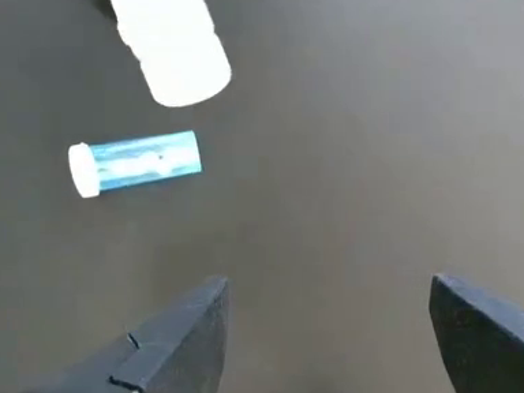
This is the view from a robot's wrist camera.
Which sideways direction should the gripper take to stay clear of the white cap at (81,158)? Right
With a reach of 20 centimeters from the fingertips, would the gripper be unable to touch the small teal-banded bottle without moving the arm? No
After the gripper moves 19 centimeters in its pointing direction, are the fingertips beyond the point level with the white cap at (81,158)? Yes
